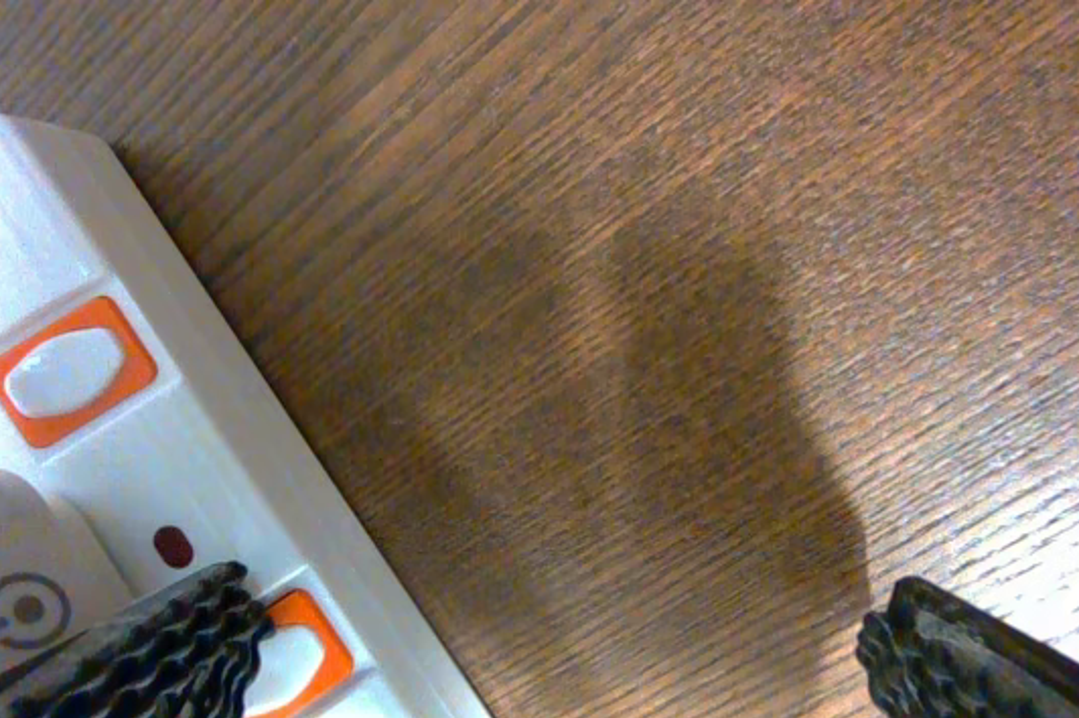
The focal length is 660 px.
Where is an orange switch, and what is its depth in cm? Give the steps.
Position in the image: (80, 366)
Edge pixels: (6, 413), (133, 333)
Size in pixels = √((133 − 6)² + (413 − 333)²) = 150 px
True size ≈ 2.2 cm
Distance from the camera = focal length × true size ÷ size in pixels = 660 × 2.2 ÷ 150 = 9.7 cm
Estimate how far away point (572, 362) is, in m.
0.110
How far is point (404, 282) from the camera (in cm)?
11.4
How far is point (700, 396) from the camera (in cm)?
10.7
